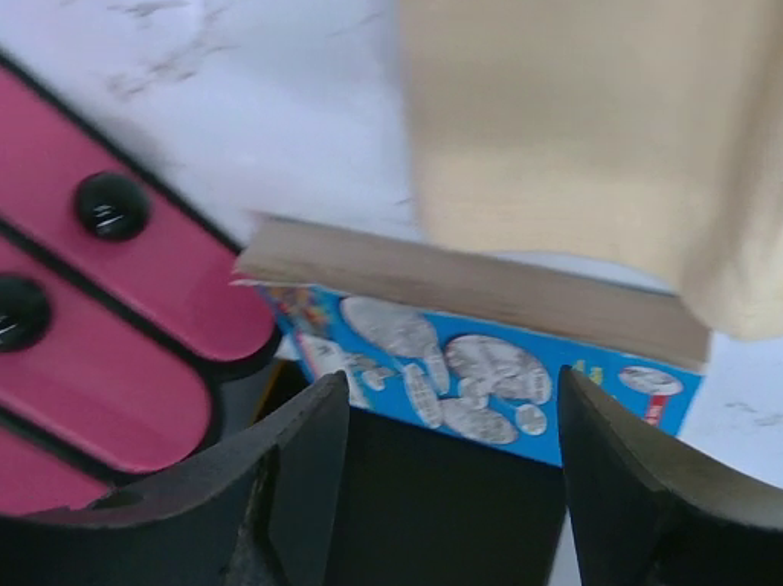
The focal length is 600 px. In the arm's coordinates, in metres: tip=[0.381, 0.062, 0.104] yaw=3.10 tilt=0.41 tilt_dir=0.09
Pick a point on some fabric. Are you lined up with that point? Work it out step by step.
Fabric: pixel (695, 112)
Where the gripper would land: (547, 185)
Gap right in the image ≈ 0.036 m
Gap up in the image ≈ 0.033 m
Image right, in the arm's axes = (cos(yaw), sin(yaw)) = (cos(3.10), sin(3.10)) = (-0.999, 0.042)
Image up, in the arm's axes = (-sin(yaw), cos(yaw)) = (-0.042, -0.999)
Move = gap right · image right + gap up · image up = 0.036 · (-0.999, 0.042) + 0.033 · (-0.042, -0.999) = (-0.037, -0.031) m
Target = tip + move = (0.381, 0.062) + (-0.037, -0.031) = (0.344, 0.031) m
Length of the move = √((-0.037)² + (-0.031)²) = 0.048 m
Lined up (within 0.02 m)? 0.048 ≥ 0.02, so no
